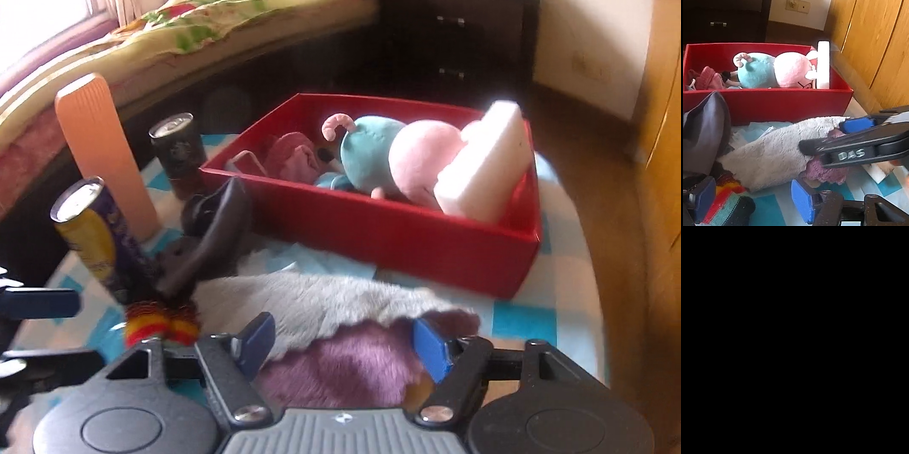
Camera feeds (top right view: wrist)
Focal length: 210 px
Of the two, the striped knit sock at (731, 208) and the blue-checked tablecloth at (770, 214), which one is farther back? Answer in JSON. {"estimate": "blue-checked tablecloth"}
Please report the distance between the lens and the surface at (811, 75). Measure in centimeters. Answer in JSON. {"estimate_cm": 35.7}
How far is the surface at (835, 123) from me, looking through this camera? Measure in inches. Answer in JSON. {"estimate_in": 11.0}
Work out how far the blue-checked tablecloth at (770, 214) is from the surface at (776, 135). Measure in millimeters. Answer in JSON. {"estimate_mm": 99}
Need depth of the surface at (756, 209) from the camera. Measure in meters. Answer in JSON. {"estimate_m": 0.225}
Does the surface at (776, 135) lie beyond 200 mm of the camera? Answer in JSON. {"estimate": true}
